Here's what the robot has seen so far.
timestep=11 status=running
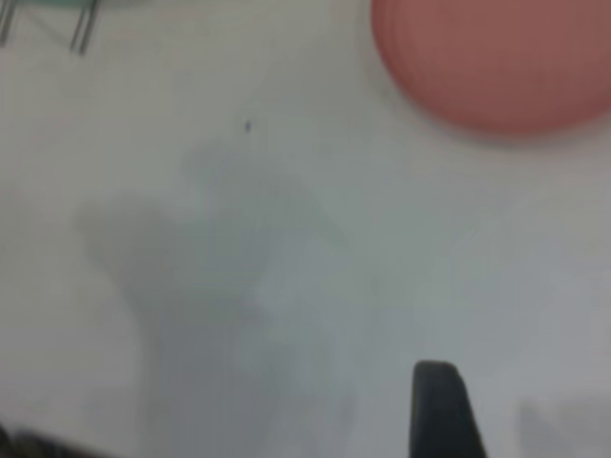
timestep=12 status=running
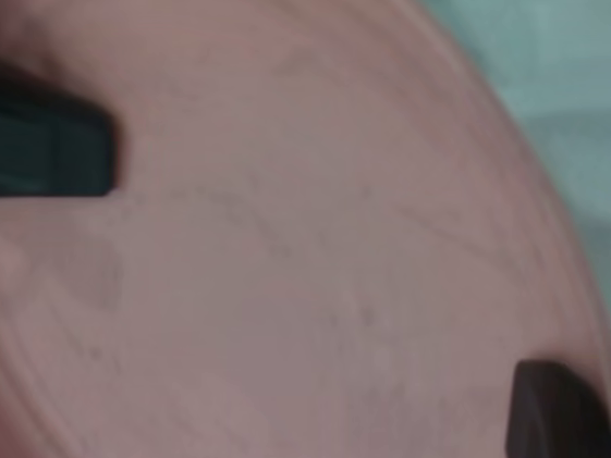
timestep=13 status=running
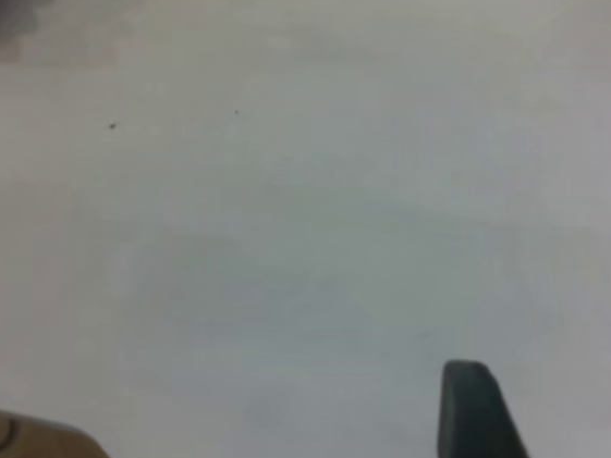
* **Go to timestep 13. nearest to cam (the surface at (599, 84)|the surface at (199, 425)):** the surface at (199, 425)
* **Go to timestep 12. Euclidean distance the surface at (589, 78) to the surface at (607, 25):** 2 cm
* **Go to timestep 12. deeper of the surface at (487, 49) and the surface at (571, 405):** the surface at (487, 49)
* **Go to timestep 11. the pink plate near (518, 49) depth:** 44 cm
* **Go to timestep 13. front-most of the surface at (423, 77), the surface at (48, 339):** the surface at (48, 339)
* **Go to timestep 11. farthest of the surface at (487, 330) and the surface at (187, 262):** the surface at (187, 262)
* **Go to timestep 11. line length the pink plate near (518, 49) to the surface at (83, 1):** 35 cm
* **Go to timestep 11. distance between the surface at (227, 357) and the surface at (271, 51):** 23 cm
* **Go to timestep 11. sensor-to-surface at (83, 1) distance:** 56 cm
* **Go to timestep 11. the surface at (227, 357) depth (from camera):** 45 cm
